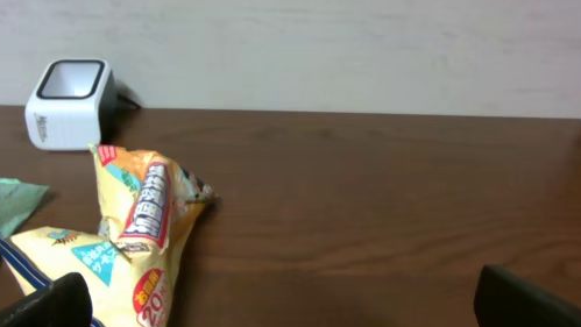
Comparing the spot at <238, 108> with the spot at <284, 220>, the nearer to the camera is the spot at <284, 220>.
The straight-line distance between the spot at <413, 5> and the spot at <210, 258> is 17 inches.
A straight line from the spot at <403, 118> to the spot at <284, 220> would be 13 inches long.
Of the spot at <210, 258> and the spot at <320, 157>, the camera is farther from the spot at <320, 157>.
The z-distance from the camera to the spot at <403, 118> is 24 inches.
